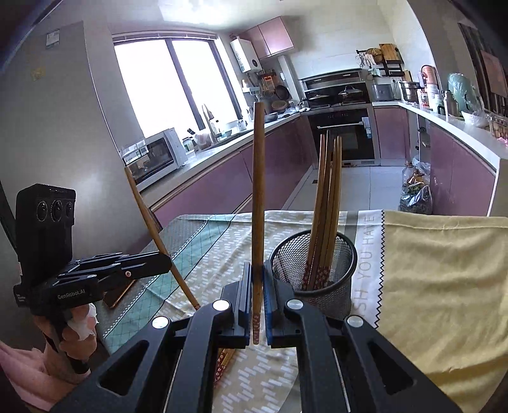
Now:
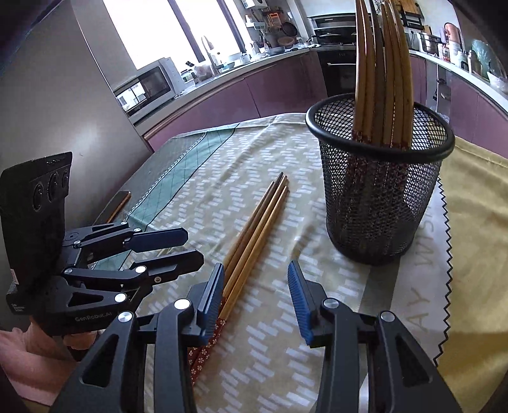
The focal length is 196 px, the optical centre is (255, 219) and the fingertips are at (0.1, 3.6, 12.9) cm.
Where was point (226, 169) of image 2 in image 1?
[224, 262]
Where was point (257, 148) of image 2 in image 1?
[247, 245]
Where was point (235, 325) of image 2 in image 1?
[231, 369]
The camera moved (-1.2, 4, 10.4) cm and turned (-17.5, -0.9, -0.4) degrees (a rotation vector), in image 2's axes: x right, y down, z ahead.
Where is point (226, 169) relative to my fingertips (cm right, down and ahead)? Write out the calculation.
Same point in image 1: (224, 262)
Lens distortion: too large to triangulate
Depth by eye ≈ 27.0 cm
Right of the camera ≈ -4.0 cm
Down from the camera ≈ -7.2 cm
From the fingertips = (right, down, depth) - fingertips = (-4.0, -7.2, 27.0) - (0.1, 3.6, 12.9) = (-4.1, -10.8, 14.1) cm
Between the fingers? no
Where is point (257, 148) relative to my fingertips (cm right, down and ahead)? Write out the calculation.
Same point in image 1: (247, 245)
Lens distortion: too large to triangulate
Depth by eye ≈ 28.4 cm
Right of the camera ≈ 0.3 cm
Down from the camera ≈ -10.9 cm
From the fingertips = (right, down, depth) - fingertips = (0.3, -10.9, 28.4) - (0.1, 3.6, 12.9) = (0.2, -14.5, 15.5) cm
Between the fingers? no
